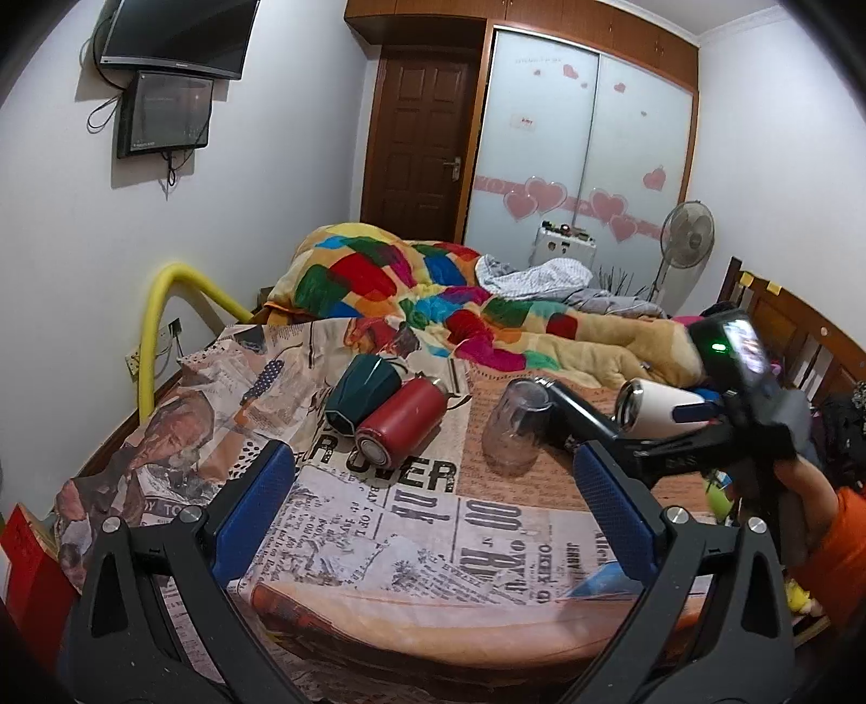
Prompt: If you reflected this image in a mirror held along its side edge, would the reflection show the yellow rail at column 151, row 326 to the right or left of the dark green cup at column 361, row 394?
a. right b. left
Response: a

Prompt: If the image were rotated 90 degrees clockwise, would the dark green cup at column 361, row 394 be below or above the yellow rail at column 151, row 326?
a. above b. below
Response: b

Prompt: A gripper starting at the camera moves straight at a fixed speed. Which of the yellow rail at column 151, row 326 or the red flask at column 398, row 428 takes less time to reach?
a. the red flask b. the yellow rail
Response: a

